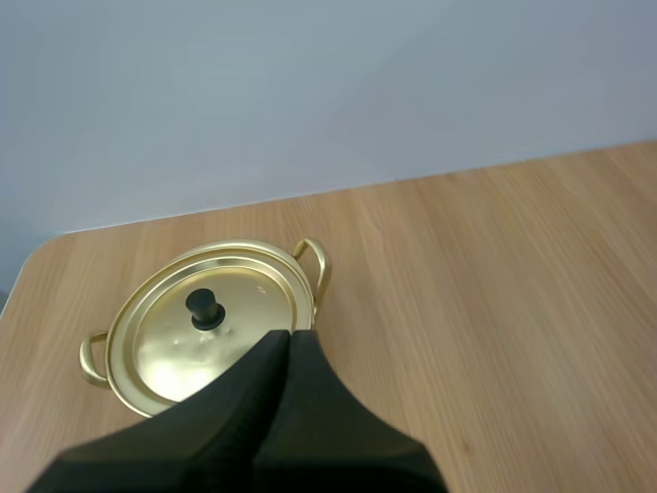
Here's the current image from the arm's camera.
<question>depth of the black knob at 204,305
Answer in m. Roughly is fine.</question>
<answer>Roughly 0.32 m.</answer>
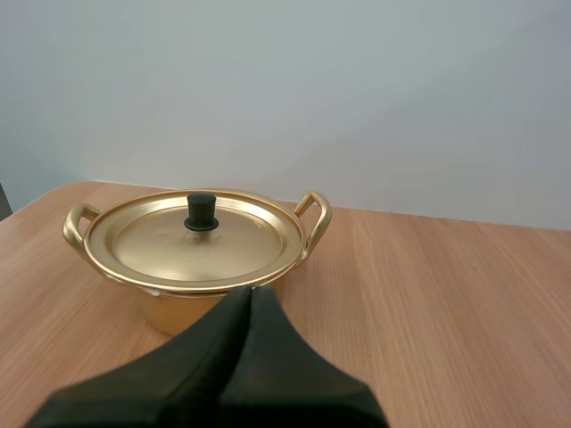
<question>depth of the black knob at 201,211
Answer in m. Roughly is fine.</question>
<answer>Roughly 0.28 m.</answer>
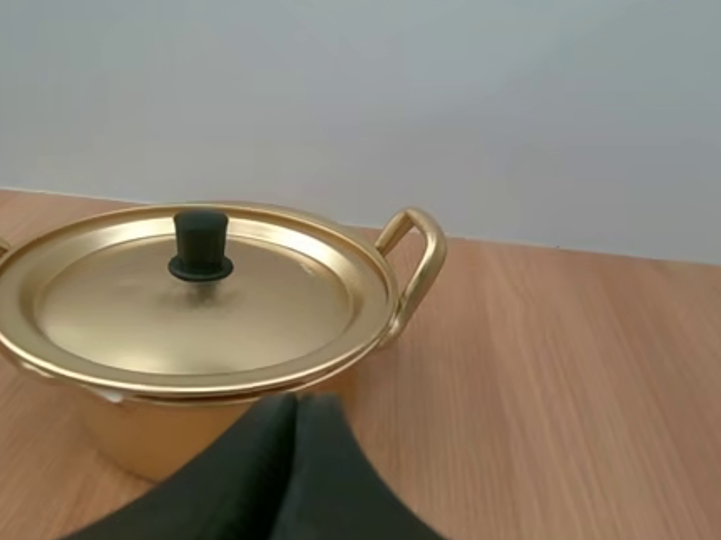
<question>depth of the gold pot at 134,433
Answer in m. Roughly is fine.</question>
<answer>Roughly 0.26 m.</answer>
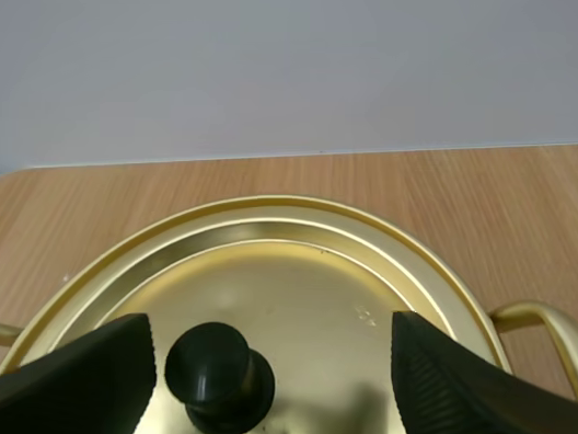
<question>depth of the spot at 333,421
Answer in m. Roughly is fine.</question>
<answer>Roughly 0.13 m.</answer>
